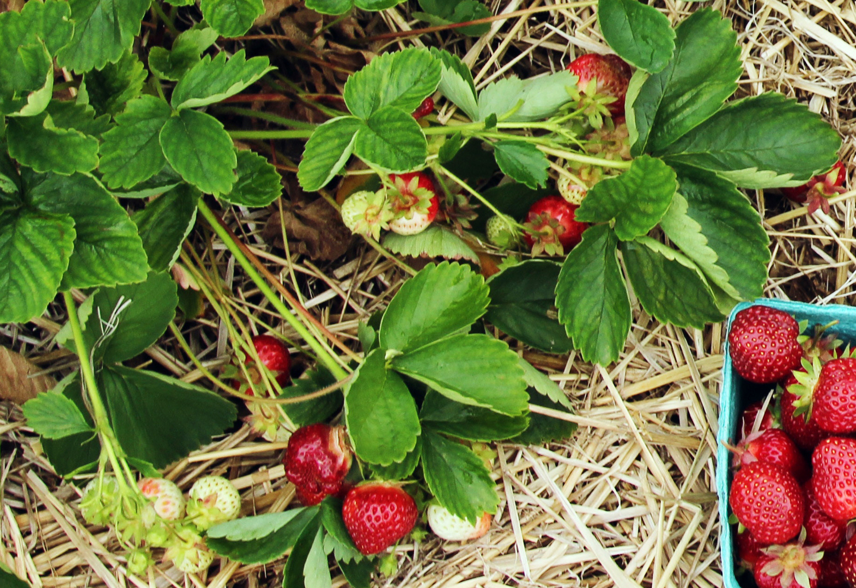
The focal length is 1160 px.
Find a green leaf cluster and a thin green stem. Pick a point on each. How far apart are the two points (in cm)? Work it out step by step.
Green leaf cluster: at (681, 185), depth ≈ 46.9 cm
Thin green stem: at (95, 396), depth ≈ 45.5 cm
Offset in the image plane ≈ 24.8 cm
Depth offset = 46.9 - 45.5 = 1.4 cm
Straight-line distance = √(offset in the image plane² + depth offset²) = √(24.8² + 1.4²) = 24.8 cm
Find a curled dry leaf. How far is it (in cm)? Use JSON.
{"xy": [310, 230], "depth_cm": 53.2}
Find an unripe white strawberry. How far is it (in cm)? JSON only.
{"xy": [455, 525], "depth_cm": 49.3}
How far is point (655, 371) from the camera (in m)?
0.52
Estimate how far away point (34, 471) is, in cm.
53.8
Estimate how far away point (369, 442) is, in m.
0.45
